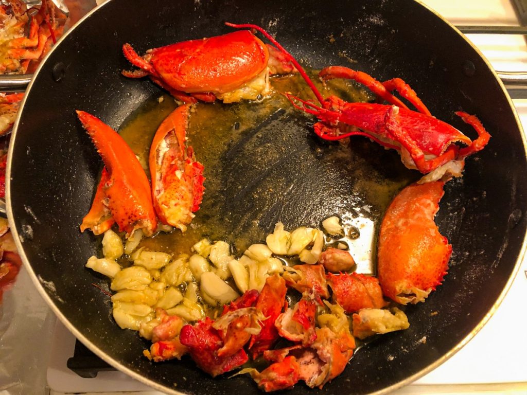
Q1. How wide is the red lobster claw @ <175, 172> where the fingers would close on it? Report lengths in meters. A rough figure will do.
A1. 0.03 meters

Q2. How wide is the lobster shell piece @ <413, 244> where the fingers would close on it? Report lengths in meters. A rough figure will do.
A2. 0.04 meters

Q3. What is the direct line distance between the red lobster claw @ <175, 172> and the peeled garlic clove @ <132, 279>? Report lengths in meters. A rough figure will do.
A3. 0.07 meters

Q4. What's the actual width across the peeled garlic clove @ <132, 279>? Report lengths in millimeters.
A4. 14 millimeters

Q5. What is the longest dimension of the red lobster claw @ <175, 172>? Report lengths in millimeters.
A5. 73 millimeters

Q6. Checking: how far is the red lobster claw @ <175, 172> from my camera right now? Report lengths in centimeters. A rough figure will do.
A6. 33 centimeters

